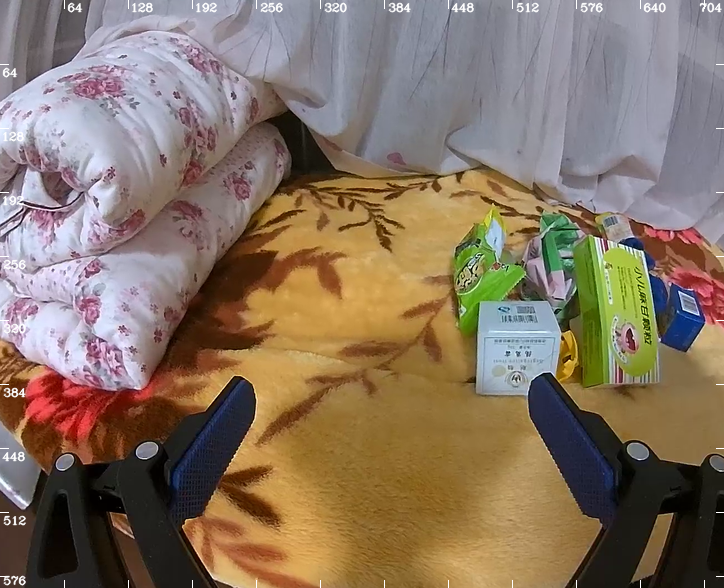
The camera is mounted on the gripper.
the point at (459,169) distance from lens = 61.2 centimeters
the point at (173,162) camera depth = 26.0 centimeters
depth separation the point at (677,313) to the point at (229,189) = 14.5 centimeters
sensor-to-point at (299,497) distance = 17.9 centimeters
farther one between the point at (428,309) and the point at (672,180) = the point at (672,180)
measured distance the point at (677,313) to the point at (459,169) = 47.0 centimeters
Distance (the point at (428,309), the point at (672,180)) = 63.6 centimeters
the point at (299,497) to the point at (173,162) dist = 28.7 centimeters
